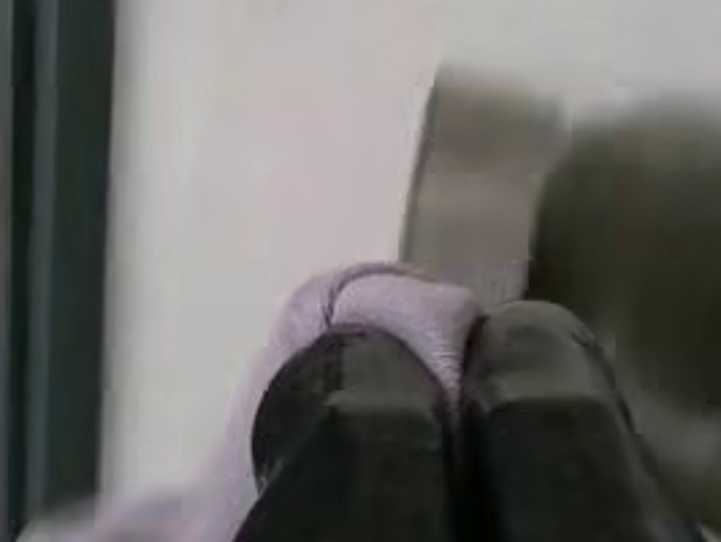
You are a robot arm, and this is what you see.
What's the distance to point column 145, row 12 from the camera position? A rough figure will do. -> 25in
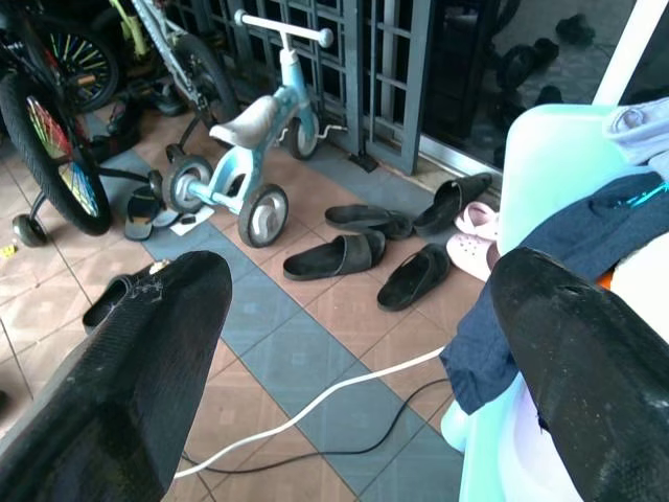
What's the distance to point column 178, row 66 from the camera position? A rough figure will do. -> 52in
